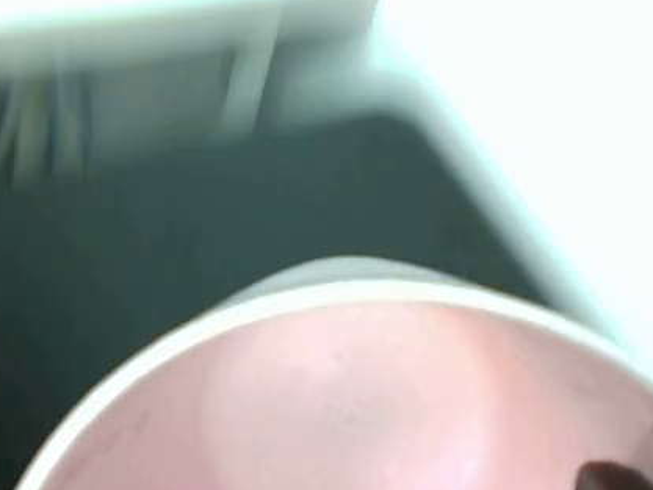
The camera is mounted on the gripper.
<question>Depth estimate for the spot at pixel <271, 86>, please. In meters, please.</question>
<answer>0.711 m</answer>
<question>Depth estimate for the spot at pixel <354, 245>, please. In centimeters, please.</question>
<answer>61.3 cm</answer>
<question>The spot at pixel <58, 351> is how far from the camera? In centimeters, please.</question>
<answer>50.6 cm</answer>
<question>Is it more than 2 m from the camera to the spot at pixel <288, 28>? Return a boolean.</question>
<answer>false</answer>
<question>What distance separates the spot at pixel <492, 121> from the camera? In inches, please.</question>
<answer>25.6 in</answer>
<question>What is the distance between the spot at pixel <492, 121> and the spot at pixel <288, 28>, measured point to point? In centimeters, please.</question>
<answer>18.8 cm</answer>
